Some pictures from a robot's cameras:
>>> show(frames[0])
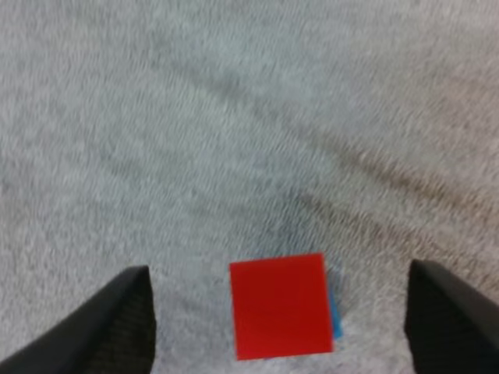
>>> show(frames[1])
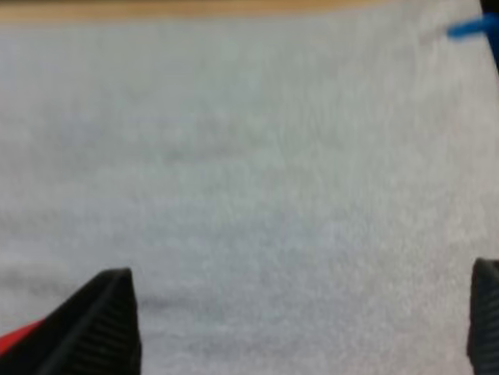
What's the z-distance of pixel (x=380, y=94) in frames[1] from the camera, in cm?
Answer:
57.6 centimeters
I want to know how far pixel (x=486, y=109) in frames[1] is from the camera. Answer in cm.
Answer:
55.2 centimeters
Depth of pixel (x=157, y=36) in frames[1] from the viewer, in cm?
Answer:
65.6 centimeters
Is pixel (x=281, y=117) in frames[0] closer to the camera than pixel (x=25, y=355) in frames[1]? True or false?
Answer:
false
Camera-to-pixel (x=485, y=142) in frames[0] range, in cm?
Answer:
25.3 centimeters
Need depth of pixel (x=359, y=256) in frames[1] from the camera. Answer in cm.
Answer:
47.8 centimeters
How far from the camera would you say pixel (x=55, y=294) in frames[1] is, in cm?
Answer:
48.4 centimeters
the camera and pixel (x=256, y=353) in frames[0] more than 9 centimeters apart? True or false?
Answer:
true
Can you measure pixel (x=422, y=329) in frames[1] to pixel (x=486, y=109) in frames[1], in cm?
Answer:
22.1 centimeters
